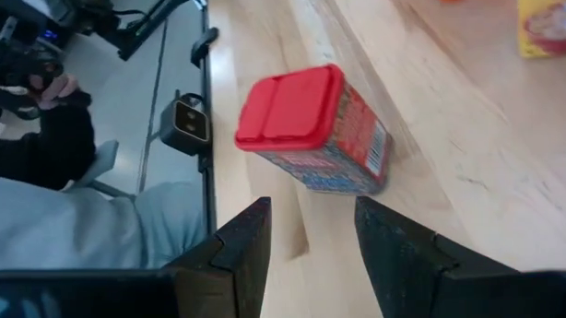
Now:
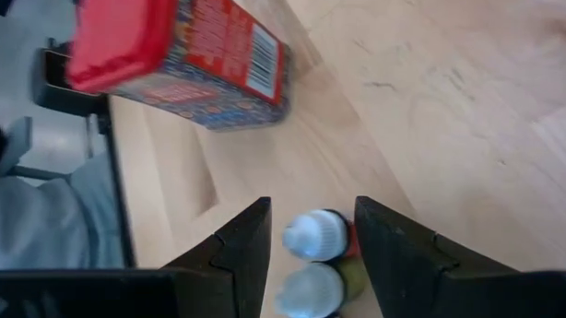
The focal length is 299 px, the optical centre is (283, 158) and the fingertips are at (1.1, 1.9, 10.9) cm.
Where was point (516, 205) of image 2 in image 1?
out of view
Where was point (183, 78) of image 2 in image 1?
[328, 156]
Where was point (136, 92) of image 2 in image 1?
[274, 154]
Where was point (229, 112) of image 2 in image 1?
[337, 180]
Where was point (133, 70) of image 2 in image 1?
[297, 146]
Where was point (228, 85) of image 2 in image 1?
[355, 164]
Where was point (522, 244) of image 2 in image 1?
out of view
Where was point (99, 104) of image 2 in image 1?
[206, 147]
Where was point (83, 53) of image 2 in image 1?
[253, 125]
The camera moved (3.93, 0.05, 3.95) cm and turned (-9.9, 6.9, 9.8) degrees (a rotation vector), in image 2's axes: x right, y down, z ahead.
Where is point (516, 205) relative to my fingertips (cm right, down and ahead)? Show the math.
Same point in image 1: out of view, so can't triangulate
Estimated depth ≈ 10.0 cm
Right of the camera = (x − centre x) × depth ÷ focal length = (516 − 283) × 10.0 ÷ 299 = 7.8 cm
Down from the camera = (y − centre y) × depth ÷ focal length = (205 − 158) × 10.0 ÷ 299 = 1.6 cm
From the fingertips = (right, down, depth) − fingertips = (7.8, 1.6, 10.0) − (1.1, 1.9, 10.9) = (6.7, -0.3, -0.9) cm
Would the fingertips close on that exact spot? no
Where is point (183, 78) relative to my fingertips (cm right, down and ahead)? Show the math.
Same point in image 1: (328, 156)
Lens distortion: small
With the camera's turn undone = (328, 156) rotated by (9.9, -6.9, -9.8) degrees = (287, 100)
Parallax in x = 287 − 183 = 104 px
Pixels from centre = 287 − 283 = 4 px
Depth = (focal length × move right − pixels from centre × move ahead) ÷ parallax = (299 × 3.93 − 4 × 3.95) ÷ 104 = (1175.07 − 15.8) ÷ 104 = 1159.27 ÷ 104 = 11.1 cm
Right of the camera = (x − centre x) × depth ÷ focal length = (183 − 283) × 11.1 ÷ 299 = -3.7 cm
Down from the camera = (y − centre y) × depth ÷ focal length = (78 − 158) × 11.1 ÷ 299 = -3.0 cm
From the fingertips = (right, down, depth) − fingertips = (-3.7, -3.0, 11.1) − (1.1, 1.9, 10.9) = (-4.8, -4.9, 0.2) cm
Would the fingertips close on that exact spot? no
